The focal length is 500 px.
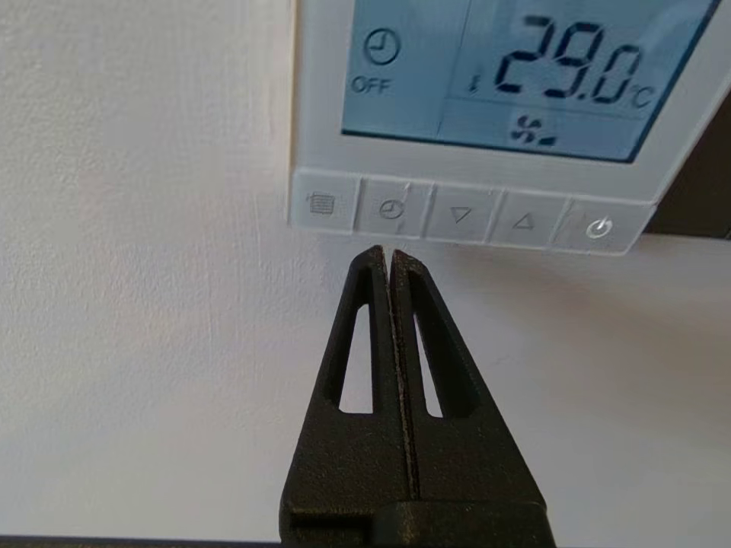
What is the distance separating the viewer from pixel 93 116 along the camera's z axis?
11.3 centimetres

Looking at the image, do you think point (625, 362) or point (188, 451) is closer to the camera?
point (625, 362)

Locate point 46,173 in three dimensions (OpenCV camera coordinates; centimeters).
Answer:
(-8.0, -2.5, 12.1)

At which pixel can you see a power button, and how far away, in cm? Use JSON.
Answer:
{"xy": [599, 227], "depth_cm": 12.0}

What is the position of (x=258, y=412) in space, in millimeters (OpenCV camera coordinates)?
(-42, 54, 189)

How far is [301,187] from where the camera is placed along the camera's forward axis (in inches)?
4.30

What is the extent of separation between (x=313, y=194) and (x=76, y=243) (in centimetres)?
7.4

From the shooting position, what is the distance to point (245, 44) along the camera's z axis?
0.10m

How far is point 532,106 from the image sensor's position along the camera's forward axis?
101 millimetres

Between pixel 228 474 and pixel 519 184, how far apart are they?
7.05 inches

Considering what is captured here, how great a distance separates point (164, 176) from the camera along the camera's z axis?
124mm

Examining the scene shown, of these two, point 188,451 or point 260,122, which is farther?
point 188,451

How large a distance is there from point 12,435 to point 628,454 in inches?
10.03

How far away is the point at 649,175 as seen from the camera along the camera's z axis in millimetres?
111

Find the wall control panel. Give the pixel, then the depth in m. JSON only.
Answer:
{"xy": [468, 115], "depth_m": 0.102}

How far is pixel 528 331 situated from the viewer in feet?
0.54

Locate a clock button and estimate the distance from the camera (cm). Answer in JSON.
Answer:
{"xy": [392, 209], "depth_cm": 11.5}

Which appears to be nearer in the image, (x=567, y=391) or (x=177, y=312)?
(x=177, y=312)

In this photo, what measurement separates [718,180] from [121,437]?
21.8 cm

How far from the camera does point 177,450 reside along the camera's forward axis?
0.20 meters

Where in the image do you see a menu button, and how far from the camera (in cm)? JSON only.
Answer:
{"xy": [321, 204], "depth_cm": 11.3}
